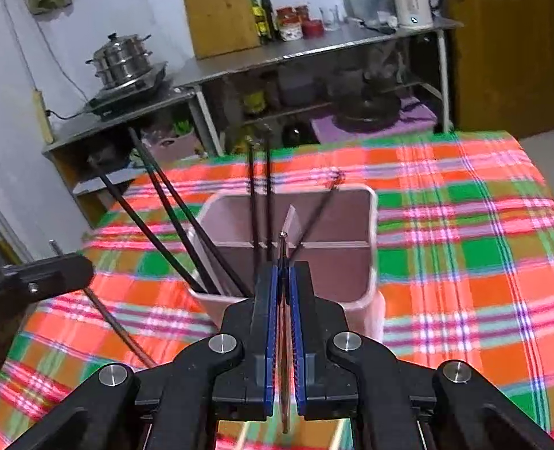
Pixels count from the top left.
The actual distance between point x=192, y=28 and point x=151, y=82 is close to 0.44 m.
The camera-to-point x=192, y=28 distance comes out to 1.46 m.
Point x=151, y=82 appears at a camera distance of 1.24 m.
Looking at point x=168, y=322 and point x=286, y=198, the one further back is point x=168, y=322.
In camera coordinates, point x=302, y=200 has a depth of 0.30 m.
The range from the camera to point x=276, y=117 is 1.70 m.
